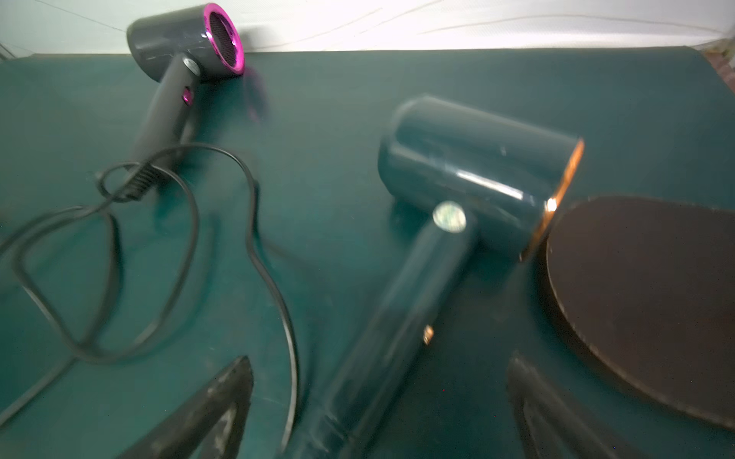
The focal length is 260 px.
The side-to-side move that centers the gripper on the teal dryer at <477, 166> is 59 mm right.
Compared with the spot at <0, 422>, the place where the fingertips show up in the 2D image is higher.
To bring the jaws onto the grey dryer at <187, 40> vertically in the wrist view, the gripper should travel 136 mm up.
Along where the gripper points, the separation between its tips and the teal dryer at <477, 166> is 90 mm.
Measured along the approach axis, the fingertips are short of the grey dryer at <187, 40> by 326 mm.
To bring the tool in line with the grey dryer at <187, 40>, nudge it left.
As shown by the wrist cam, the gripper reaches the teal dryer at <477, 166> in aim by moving up.
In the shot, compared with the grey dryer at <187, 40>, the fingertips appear lower.
